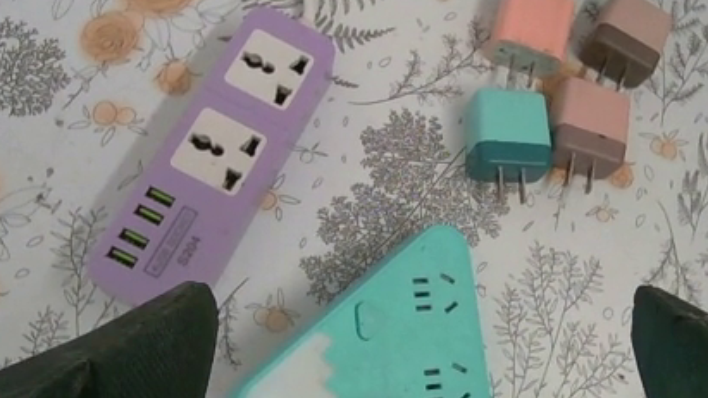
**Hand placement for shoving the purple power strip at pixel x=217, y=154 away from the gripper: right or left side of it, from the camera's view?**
right

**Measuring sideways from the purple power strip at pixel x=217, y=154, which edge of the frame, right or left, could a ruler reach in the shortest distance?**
left

